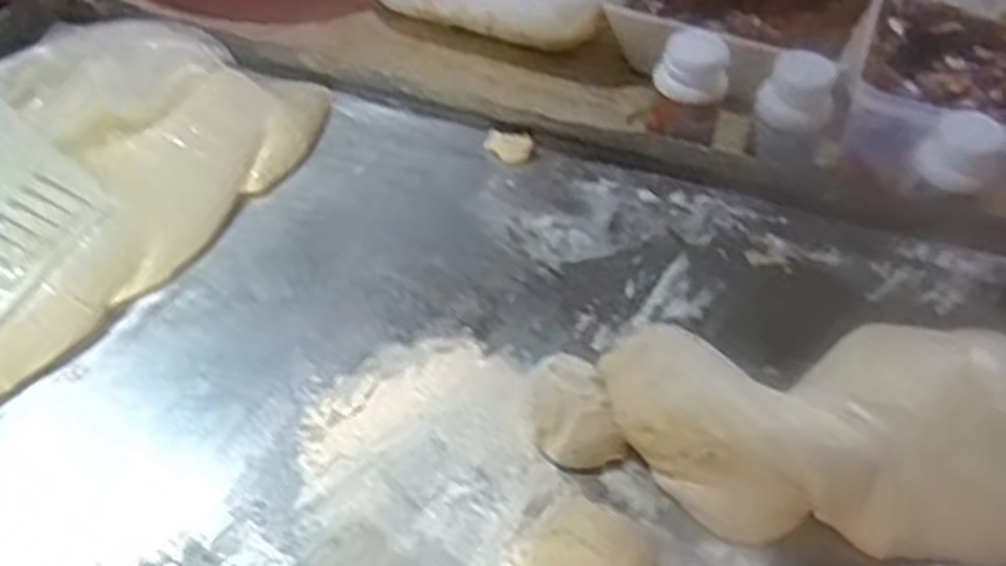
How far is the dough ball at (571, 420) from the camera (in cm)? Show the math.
Endpoints: (547, 356), (593, 471)
Physical size ≈ 7.0 cm
Size in pixels = √((593 − 547)² + (471 − 356)²) = 124 px
Focal length ≈ 1020 px
Depth = focal length × physical size / size in pixels = 1020 × 7.0 / 124 = 57.6 cm
